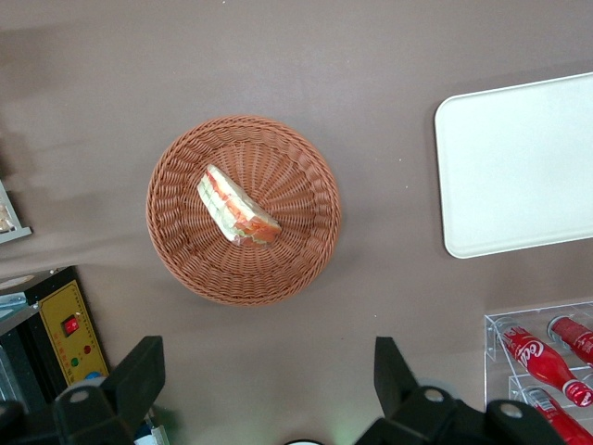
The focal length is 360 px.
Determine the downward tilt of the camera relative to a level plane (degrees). around 78 degrees
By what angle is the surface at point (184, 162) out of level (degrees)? around 54 degrees
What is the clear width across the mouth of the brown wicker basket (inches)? around 10.8 inches
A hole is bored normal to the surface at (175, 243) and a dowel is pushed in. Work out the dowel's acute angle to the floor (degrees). around 32 degrees
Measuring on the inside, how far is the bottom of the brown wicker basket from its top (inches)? around 1.8 inches
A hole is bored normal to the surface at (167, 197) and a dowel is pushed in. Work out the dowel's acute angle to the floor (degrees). around 36 degrees
